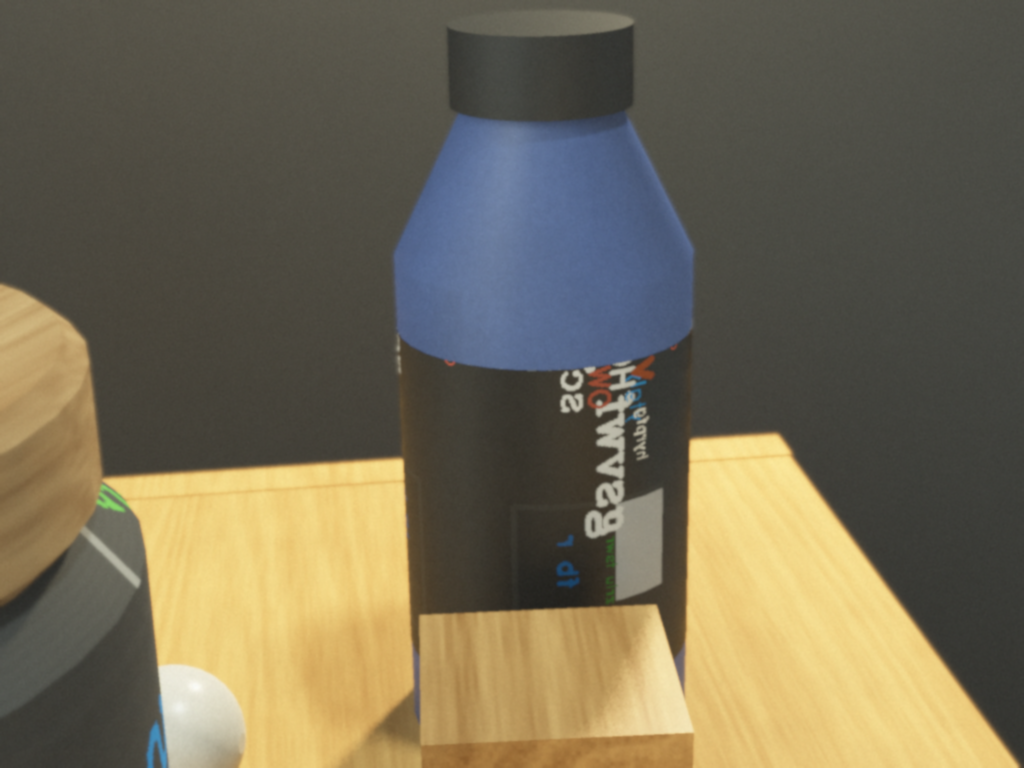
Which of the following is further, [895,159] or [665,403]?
[895,159]

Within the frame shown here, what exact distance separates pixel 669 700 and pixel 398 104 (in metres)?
0.456

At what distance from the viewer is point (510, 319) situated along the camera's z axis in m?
0.257

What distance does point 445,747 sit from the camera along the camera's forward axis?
22.6 centimetres

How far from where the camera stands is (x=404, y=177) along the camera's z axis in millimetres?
669

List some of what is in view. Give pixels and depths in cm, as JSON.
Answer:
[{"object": "bottle", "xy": [544, 338], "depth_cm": 25.7}]

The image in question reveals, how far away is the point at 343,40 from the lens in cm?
64.4

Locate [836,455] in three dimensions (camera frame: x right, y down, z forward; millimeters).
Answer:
(152, 34, 779)

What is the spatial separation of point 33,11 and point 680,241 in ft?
1.335

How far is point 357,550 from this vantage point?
0.368 m

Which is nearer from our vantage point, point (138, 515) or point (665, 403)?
point (665, 403)

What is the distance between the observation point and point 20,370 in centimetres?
13.4

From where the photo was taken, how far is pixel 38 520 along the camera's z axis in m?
0.128

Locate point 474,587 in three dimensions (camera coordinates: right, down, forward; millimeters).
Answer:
(-6, 34, 275)

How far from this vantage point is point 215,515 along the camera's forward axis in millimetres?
388

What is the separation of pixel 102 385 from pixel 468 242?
0.429 m

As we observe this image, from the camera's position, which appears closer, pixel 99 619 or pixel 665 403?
pixel 99 619
